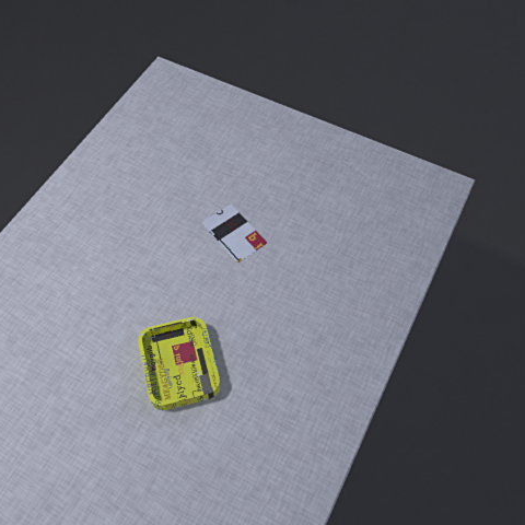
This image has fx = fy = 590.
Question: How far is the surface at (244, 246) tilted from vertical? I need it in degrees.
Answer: 90°

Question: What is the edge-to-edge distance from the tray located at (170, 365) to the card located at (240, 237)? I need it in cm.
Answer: 11 cm

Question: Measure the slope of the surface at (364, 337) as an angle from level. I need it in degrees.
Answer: 0°

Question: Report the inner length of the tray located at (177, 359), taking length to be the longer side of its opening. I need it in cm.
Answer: 9 cm

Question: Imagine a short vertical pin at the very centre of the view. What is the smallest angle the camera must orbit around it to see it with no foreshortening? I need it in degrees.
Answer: 60°

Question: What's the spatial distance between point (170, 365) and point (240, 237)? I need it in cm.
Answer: 21 cm

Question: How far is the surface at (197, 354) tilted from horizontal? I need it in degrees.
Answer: 0°

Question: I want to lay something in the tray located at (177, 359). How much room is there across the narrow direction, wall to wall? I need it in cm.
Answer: 8 cm

